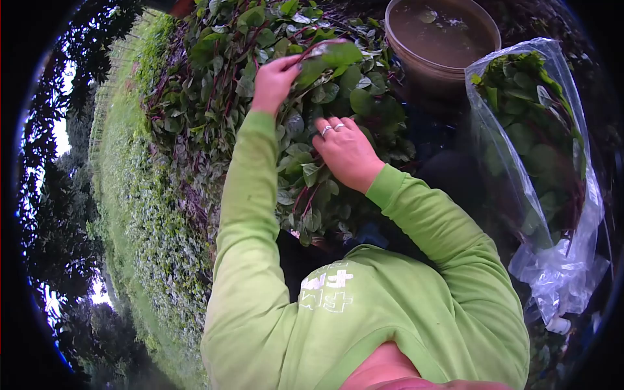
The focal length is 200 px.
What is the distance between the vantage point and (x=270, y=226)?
1.145 feet

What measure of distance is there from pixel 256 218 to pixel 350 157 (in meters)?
0.18

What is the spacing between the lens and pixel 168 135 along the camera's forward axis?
2.289 ft

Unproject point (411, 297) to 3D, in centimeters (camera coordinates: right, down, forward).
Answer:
(11.2, 13.4, 21.2)

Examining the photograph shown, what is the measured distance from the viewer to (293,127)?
1.597 feet

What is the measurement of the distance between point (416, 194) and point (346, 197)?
387mm

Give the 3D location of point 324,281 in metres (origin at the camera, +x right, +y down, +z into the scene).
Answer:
(0.001, 0.132, 0.277)

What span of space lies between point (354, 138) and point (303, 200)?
17.2 centimetres

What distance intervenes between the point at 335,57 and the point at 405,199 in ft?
1.03

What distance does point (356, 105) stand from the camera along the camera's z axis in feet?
1.42

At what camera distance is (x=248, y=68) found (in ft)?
1.37

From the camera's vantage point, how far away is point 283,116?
485 mm

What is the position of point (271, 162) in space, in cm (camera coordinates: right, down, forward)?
(-9.1, -5.3, 34.4)

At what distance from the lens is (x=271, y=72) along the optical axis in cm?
29.9

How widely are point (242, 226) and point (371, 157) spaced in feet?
0.78

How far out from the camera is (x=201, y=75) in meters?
0.52

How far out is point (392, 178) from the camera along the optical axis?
0.948 ft
